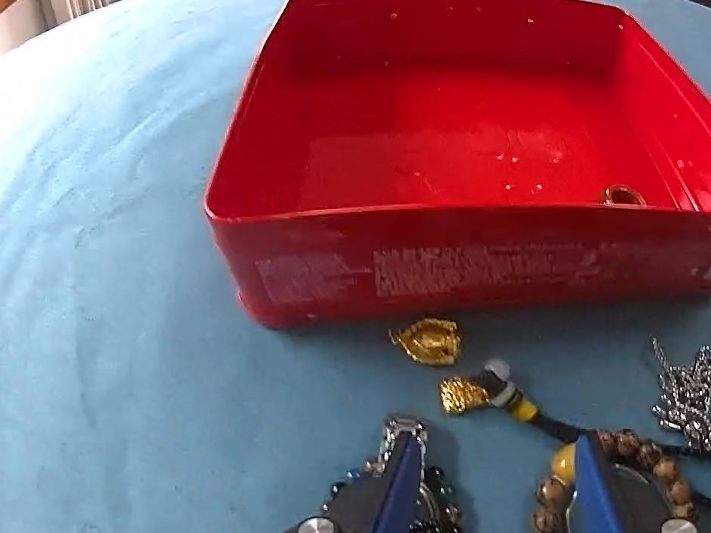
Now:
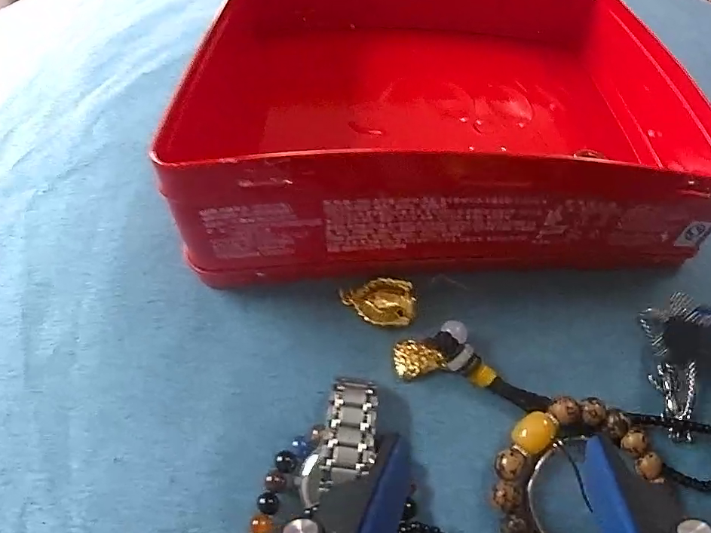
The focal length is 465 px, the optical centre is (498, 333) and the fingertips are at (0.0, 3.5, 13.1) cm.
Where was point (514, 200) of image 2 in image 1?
[551, 245]
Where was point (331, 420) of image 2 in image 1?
[384, 453]
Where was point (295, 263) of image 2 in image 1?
[346, 306]
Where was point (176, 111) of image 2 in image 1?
[223, 161]
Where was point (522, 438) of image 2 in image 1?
[560, 468]
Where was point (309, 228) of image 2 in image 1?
[359, 276]
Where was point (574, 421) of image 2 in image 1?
[609, 452]
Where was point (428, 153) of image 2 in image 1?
[469, 208]
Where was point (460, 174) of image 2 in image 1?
[500, 226]
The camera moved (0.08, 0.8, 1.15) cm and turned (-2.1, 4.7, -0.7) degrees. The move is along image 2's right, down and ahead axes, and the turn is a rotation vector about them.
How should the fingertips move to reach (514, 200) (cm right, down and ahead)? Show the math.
In image 1: (551, 245)
Lens distortion: too large to triangulate
Depth ~ 16.1 cm
Right of the camera ~ 0.6 cm
Down from the camera ~ -4.8 cm
From the fingertips = (right, down, depth) - fingertips = (0.6, -4.8, 16.1) - (0.0, 3.5, 13.1) = (0.6, -8.3, 3.0) cm
Between the fingers? no
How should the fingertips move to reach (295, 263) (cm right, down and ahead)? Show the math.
In image 1: (346, 306)
Lens distortion: too large to triangulate
Depth ~ 16.2 cm
Right of the camera ~ -7.6 cm
Down from the camera ~ -2.7 cm
From the fingertips = (right, down, depth) - fingertips = (-7.6, -2.7, 16.2) - (0.0, 3.5, 13.1) = (-7.6, -6.2, 3.1) cm
Between the fingers? no
